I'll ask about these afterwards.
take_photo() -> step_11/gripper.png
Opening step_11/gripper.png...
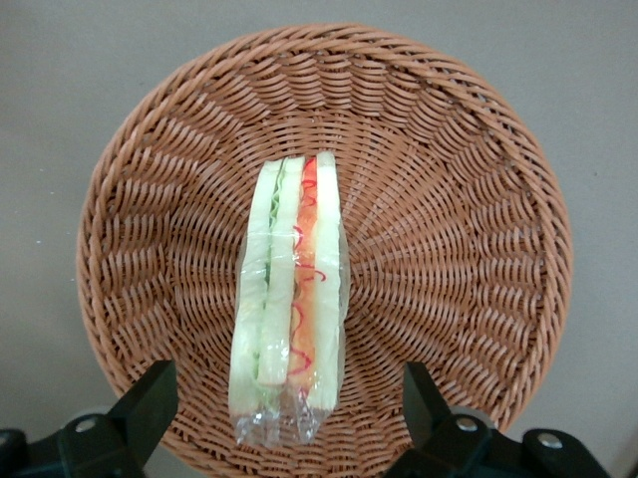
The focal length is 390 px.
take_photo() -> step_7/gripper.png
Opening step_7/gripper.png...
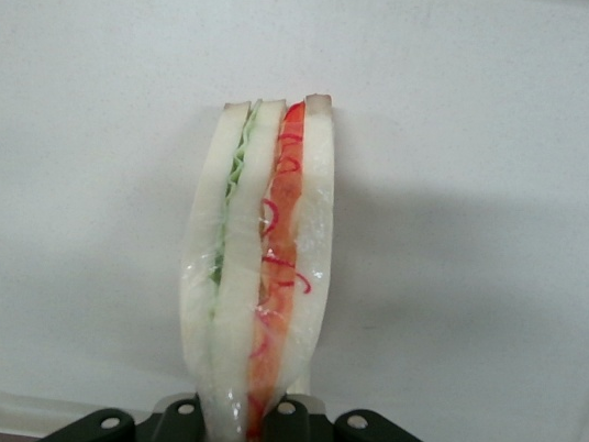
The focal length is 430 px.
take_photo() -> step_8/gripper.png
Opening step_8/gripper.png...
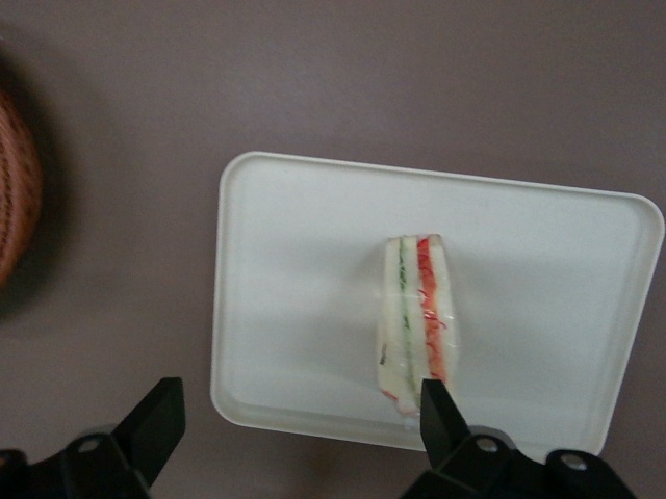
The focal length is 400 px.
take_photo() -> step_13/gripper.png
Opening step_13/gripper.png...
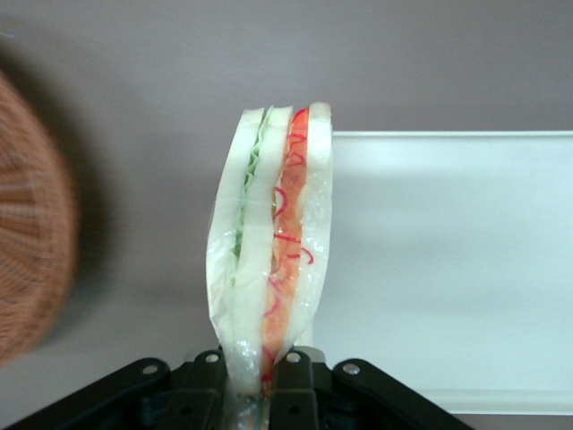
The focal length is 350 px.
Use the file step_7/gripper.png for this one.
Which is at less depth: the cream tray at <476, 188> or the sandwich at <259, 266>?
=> It's the sandwich.
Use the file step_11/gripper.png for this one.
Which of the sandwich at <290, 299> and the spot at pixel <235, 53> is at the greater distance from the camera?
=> The spot at pixel <235, 53> sits farther back.
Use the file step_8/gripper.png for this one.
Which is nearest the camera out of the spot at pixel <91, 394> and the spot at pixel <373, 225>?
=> The spot at pixel <373, 225> is closest.
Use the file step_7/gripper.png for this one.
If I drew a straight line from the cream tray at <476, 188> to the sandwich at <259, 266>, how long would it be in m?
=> approx 0.129 metres
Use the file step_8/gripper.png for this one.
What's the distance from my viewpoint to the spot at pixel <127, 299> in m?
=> It's roughly 0.391 metres from the lens.
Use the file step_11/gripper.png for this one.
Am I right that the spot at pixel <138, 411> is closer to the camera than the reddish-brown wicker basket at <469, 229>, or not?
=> Yep.
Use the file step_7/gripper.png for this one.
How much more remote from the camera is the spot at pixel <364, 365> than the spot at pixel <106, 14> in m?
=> Roughly 0.042 metres.
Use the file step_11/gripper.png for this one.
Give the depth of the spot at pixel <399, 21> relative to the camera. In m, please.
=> It's 0.257 metres away.
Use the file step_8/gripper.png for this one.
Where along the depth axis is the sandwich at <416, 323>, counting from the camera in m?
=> It's roughly 0.312 metres from the lens.
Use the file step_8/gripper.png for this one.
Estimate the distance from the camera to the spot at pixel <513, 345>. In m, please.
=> Maybe 0.370 metres.
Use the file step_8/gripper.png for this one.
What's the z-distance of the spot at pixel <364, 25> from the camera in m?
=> Roughly 0.327 metres from the viewpoint.
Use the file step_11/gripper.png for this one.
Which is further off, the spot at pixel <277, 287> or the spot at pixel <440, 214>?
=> Looks like the spot at pixel <440, 214>.
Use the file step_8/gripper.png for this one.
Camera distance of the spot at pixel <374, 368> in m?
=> The camera is 0.386 metres from the spot at pixel <374, 368>.
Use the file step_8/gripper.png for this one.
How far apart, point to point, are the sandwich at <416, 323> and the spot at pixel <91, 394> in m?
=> Estimated: 0.346 metres.
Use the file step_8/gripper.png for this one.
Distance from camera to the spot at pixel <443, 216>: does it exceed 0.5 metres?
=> Nope.
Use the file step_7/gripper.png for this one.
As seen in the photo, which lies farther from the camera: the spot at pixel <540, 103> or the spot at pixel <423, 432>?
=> The farther one is the spot at pixel <423, 432>.
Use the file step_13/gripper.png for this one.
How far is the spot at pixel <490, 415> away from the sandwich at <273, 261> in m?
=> Around 0.348 metres.
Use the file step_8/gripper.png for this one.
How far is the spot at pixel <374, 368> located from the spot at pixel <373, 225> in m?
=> 0.138 metres or so.
